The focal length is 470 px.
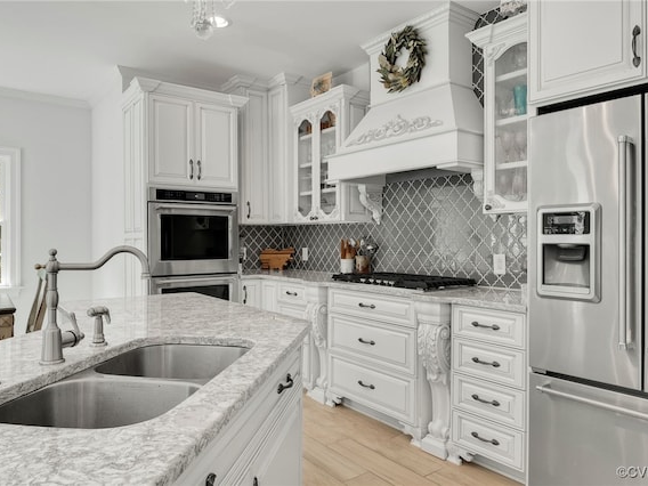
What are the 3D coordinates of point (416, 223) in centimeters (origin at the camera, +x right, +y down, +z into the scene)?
(71, -15, 357)

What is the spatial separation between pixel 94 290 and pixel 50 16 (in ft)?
9.29

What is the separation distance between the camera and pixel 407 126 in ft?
10.0

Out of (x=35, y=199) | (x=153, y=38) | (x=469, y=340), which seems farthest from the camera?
(x=35, y=199)

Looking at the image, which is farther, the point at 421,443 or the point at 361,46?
the point at 361,46

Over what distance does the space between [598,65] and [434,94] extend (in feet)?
3.84

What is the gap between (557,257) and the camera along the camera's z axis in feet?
6.73

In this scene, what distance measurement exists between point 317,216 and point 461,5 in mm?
1923

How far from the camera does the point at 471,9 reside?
10.2 ft

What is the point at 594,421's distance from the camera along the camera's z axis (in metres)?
1.93

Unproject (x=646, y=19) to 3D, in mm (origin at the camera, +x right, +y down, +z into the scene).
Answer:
(1256, -870, 1835)

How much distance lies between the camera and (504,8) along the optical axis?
2676 millimetres

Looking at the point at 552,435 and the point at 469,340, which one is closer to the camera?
the point at 552,435

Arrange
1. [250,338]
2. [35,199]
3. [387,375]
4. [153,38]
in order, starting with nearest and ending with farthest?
1. [250,338]
2. [387,375]
3. [153,38]
4. [35,199]

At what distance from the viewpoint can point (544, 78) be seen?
2143mm

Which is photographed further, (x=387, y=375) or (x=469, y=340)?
(x=387, y=375)

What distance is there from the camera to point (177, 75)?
4415 millimetres

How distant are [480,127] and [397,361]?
1.55m

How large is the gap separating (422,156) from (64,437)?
2.53m

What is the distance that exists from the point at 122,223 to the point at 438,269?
277cm

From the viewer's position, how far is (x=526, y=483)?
219 centimetres

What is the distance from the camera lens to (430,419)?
9.33 ft

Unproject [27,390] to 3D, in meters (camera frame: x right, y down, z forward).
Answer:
(-0.70, 0.35, 1.11)
